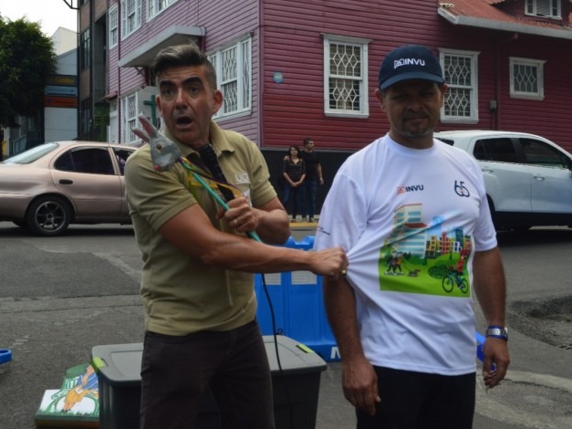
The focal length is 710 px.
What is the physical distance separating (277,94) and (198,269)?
49.8 feet

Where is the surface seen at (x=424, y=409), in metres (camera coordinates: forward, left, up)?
(2.42, -0.47, -0.66)

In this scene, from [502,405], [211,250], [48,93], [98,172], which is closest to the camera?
[211,250]

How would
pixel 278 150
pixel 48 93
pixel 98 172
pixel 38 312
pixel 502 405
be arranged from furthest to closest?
pixel 48 93
pixel 278 150
pixel 98 172
pixel 38 312
pixel 502 405

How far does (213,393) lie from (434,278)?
91cm

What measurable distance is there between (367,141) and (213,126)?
1607cm

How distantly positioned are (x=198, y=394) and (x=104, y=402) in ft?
2.71

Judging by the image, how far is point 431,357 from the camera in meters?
2.33

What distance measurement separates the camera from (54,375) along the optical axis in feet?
16.5

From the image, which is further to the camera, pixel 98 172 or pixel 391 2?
pixel 391 2

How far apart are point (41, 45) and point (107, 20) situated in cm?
1453

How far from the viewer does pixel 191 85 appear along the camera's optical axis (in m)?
2.38

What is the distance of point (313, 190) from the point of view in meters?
16.3

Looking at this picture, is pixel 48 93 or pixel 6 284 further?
pixel 48 93

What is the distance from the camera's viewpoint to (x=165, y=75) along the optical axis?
240cm

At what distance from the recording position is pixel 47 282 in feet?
26.5

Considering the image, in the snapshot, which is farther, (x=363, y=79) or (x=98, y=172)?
(x=363, y=79)

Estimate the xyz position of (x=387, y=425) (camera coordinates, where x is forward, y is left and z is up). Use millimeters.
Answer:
(2316, -331, -691)

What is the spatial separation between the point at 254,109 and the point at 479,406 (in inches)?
526

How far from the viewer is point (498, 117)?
20.1m

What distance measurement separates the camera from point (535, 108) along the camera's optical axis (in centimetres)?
2093

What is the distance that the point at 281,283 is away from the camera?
5622mm

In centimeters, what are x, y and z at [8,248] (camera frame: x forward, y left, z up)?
(1015, 402, -50)
